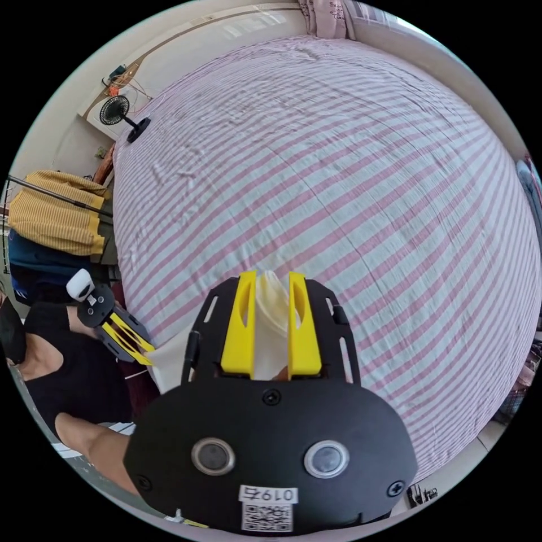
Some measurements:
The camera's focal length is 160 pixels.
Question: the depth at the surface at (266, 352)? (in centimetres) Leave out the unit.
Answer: 24.4

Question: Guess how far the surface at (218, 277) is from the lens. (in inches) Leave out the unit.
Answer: 11.0

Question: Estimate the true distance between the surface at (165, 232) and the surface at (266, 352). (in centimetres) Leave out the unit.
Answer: 36.3

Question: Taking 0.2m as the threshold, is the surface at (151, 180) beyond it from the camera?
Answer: Yes

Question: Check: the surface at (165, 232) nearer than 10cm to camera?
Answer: No

